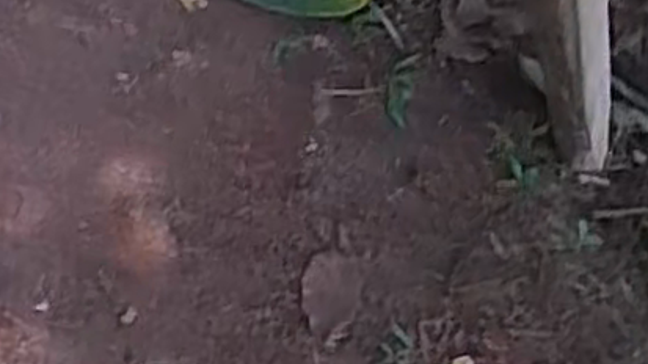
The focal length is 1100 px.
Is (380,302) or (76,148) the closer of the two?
(380,302)

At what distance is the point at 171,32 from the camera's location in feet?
2.54

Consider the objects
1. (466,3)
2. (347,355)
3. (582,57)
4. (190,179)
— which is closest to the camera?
(582,57)

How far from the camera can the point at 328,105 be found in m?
0.72

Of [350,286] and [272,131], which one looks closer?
[350,286]

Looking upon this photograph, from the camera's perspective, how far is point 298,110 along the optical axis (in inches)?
28.20

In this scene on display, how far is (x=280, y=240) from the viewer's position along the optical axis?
65.6 centimetres

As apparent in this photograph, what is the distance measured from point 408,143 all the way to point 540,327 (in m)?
0.15

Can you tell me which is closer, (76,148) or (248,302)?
(248,302)

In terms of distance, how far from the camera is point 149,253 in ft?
2.13

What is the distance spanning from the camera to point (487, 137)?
70.5 cm

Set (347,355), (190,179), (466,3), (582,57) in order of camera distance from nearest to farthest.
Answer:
(582,57)
(347,355)
(190,179)
(466,3)

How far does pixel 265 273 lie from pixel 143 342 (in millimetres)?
81

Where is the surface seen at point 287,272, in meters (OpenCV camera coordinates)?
(-0.021, 0.052, 0.641)

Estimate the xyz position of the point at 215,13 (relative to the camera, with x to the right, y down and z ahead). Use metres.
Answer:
(-0.078, -0.121, 0.784)

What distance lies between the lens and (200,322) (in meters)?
0.62

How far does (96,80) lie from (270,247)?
189 millimetres

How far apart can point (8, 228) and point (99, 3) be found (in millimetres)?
205

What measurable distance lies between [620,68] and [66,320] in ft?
1.25

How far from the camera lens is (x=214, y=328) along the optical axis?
2.013 ft

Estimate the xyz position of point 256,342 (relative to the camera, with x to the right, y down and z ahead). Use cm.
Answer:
(-3.7, 8.8, 61.1)

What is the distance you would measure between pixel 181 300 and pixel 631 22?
0.37 m

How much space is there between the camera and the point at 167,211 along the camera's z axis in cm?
67.0
